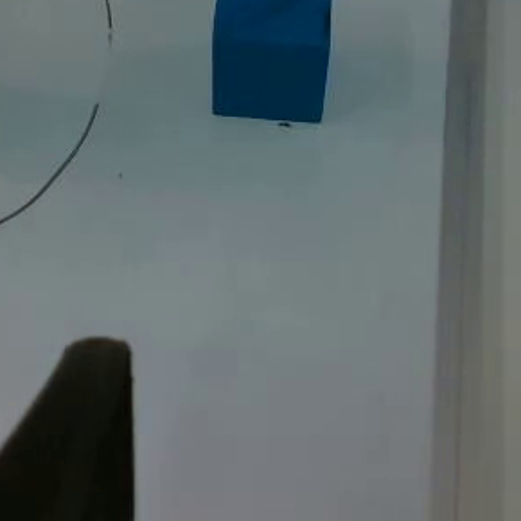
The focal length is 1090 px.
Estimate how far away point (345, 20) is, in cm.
52.0
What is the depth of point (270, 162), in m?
0.466
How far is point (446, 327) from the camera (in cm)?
41.2
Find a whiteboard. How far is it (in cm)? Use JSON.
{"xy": [273, 264], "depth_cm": 43.3}
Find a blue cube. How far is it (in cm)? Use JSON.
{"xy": [273, 8], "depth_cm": 45.4}
